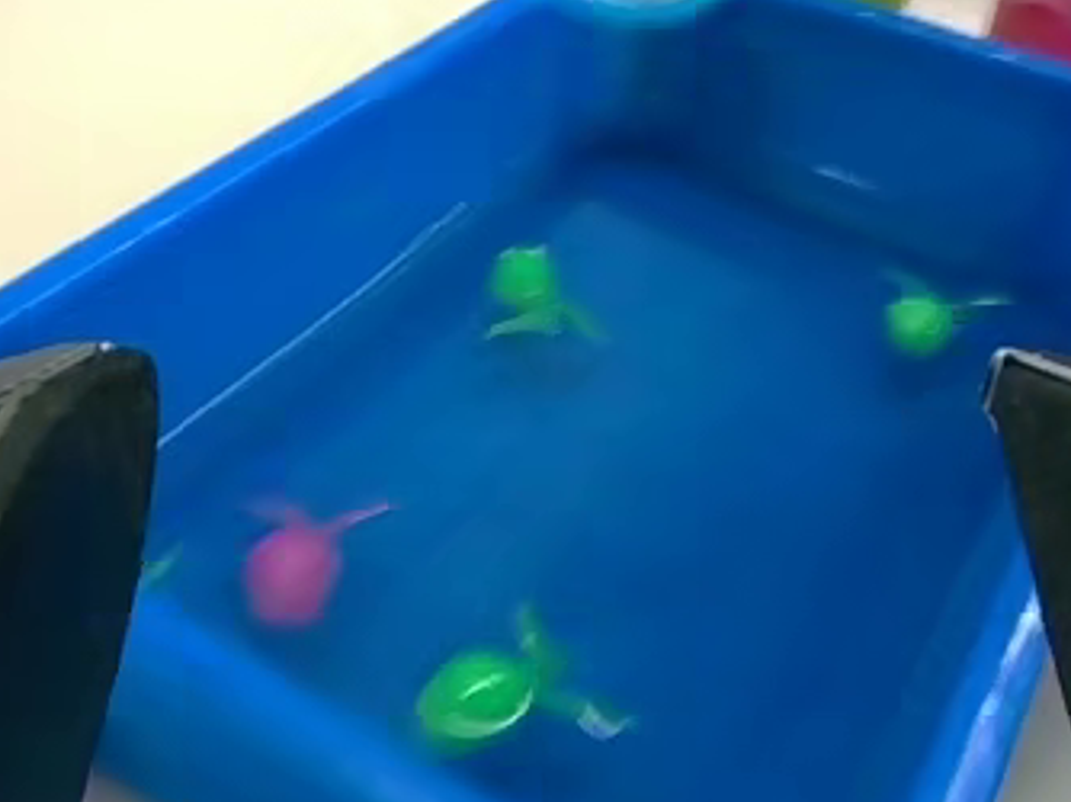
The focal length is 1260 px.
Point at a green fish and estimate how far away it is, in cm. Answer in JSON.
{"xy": [524, 280], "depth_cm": 33.4}
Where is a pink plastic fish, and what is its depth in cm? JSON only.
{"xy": [293, 563], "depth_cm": 25.2}
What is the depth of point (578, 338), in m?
0.331
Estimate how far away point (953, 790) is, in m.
0.166
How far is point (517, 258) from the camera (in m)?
0.336
